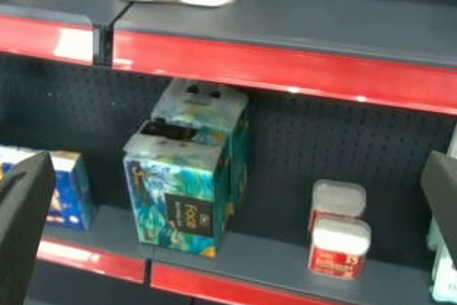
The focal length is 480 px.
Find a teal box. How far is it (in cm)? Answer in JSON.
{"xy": [174, 155], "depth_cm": 66.0}
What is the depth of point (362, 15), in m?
0.515
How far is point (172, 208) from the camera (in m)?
0.706
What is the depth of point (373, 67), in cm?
45.3
